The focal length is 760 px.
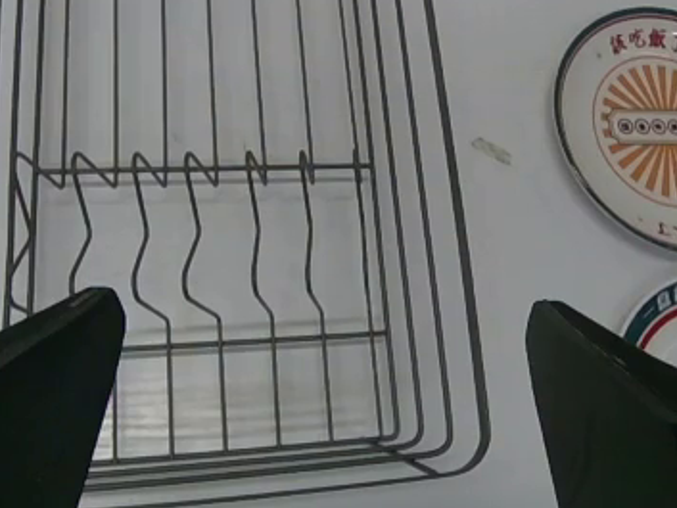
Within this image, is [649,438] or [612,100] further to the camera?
[612,100]

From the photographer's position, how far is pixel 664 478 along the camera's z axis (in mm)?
85

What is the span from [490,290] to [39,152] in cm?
30.4

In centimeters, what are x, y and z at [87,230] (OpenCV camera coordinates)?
(-15.4, -1.4, 46.4)

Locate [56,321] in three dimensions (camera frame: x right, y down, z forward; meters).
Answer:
(-0.046, 0.011, 0.125)

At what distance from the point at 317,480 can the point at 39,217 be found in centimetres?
23.1

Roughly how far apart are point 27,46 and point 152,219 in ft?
0.467

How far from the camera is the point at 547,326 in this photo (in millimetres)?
135

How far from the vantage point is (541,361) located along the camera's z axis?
0.453ft

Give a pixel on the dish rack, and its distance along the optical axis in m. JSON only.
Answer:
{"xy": [219, 142], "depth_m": 0.497}

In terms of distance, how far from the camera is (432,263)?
50.2 cm

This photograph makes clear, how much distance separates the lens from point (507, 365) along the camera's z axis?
49.4 centimetres

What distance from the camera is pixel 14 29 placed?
0.487 metres

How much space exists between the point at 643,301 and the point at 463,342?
13.4cm

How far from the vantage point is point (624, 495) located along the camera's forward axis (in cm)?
9.8

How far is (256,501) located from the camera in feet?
1.455

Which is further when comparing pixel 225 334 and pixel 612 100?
pixel 612 100

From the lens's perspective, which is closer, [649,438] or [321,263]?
[649,438]
